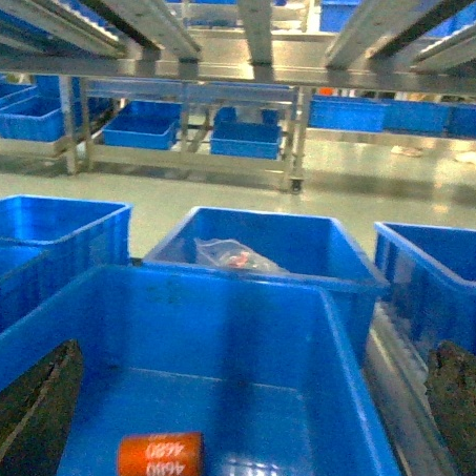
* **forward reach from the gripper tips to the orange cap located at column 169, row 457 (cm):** 18.6
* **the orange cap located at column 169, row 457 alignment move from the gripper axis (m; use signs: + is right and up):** (-0.055, -0.309)
